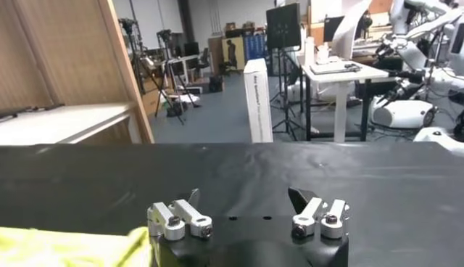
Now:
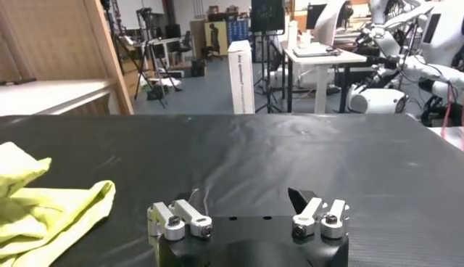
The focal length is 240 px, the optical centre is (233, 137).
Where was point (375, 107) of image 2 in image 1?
[401, 119]
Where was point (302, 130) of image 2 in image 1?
[320, 162]
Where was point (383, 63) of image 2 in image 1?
[407, 77]
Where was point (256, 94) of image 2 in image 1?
[273, 110]
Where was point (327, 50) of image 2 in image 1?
[345, 66]
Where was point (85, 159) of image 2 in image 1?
[102, 194]
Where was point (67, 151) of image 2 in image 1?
[86, 185]
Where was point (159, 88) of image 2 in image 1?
[178, 105]
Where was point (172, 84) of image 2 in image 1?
[190, 100]
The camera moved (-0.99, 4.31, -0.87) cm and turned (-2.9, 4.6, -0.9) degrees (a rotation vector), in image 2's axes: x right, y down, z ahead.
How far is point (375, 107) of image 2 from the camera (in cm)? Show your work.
Match in image 1: (401, 119)
Lens distortion: small
Without the rotation = (401, 119) rotated by (2.9, -4.6, 0.9) degrees = (375, 110)
Disparity in y = 110 - 107 = 3 px, too small to triangulate
Depth by eye ~ 243.9 cm
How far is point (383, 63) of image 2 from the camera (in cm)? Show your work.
Match in image 1: (407, 77)
Lens distortion: small
Without the rotation = (407, 77) rotated by (2.9, -4.6, 0.9) degrees = (382, 70)
Disparity in y = 70 - 63 = 7 px, too small to triangulate
Depth by eye ~ 130.3 cm
